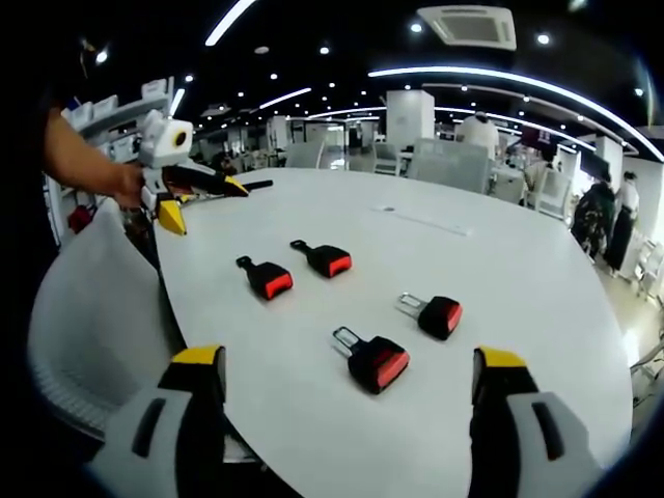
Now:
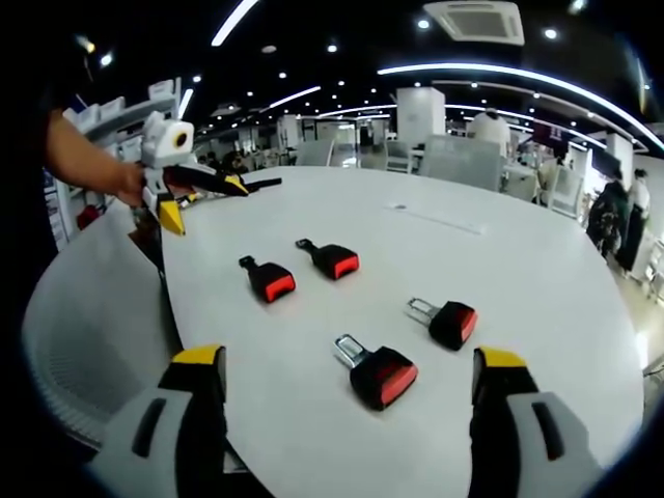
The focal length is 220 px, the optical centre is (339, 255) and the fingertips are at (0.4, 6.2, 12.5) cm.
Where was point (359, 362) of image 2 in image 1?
[356, 351]
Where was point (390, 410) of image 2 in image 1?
[386, 393]
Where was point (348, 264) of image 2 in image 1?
[341, 263]
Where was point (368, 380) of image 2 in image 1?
[365, 366]
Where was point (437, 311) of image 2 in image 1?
[425, 305]
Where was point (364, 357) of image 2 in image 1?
[360, 346]
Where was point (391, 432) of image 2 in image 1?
[387, 415]
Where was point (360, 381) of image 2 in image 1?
[357, 368]
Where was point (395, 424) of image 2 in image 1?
[391, 407]
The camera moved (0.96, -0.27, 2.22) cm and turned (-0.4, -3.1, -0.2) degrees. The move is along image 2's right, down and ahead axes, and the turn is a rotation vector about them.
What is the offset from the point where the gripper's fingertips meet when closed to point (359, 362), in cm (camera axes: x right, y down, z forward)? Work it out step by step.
In image 1: (356, 351)
Lens distortion: too large to triangulate
Depth by eye: about 18.0 cm
Right of the camera: about 1.8 cm
Down from the camera: about 9.7 cm
From the fingertips = (right, down, depth) - fingertips = (1.8, 9.7, 18.0) - (0.4, 6.2, 12.5) = (1.4, 3.5, 5.5) cm
Between the fingers? no
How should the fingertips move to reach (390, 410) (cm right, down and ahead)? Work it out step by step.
In image 1: (386, 393)
Lens distortion: too large to triangulate
Depth by eye: about 15.3 cm
Right of the camera: about 4.4 cm
Down from the camera: about 13.6 cm
From the fingertips = (right, down, depth) - fingertips = (4.4, 13.6, 15.3) - (0.4, 6.2, 12.5) = (4.0, 7.4, 2.8) cm
Between the fingers? no
